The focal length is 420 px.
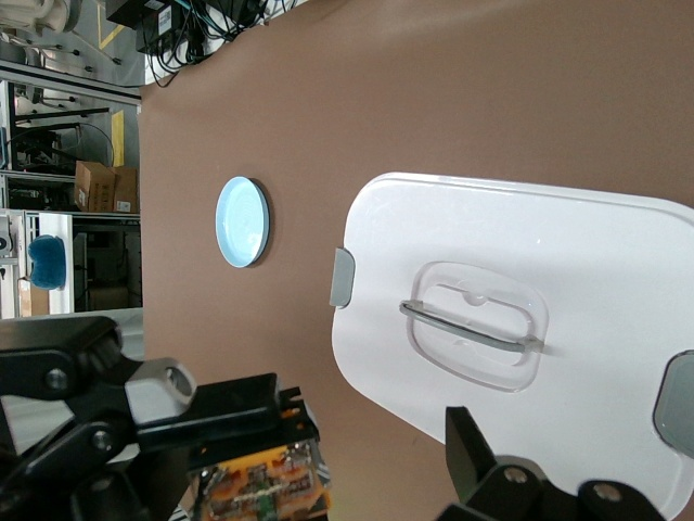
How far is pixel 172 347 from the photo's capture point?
1.173 metres

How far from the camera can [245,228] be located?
85.6 cm

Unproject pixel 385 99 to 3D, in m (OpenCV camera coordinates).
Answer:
(0.052, -0.236, 0.606)

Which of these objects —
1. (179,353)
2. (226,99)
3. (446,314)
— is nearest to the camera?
(446,314)

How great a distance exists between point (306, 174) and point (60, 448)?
2.151ft

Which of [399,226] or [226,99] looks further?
[226,99]

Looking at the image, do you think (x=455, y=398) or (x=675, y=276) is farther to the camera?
(x=455, y=398)

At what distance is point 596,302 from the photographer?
0.947 feet

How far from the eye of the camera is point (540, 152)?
1.504 feet

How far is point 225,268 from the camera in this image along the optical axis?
3.108ft

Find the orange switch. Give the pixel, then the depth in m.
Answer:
(260, 486), 0.119 m

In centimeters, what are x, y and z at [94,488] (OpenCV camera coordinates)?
(-6.2, 5.5, 10.1)

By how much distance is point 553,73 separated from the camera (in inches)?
17.51

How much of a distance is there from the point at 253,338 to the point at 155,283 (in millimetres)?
528

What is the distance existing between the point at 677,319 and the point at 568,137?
247mm

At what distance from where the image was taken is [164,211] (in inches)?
46.14

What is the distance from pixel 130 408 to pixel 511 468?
0.103 meters

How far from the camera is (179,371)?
124 mm
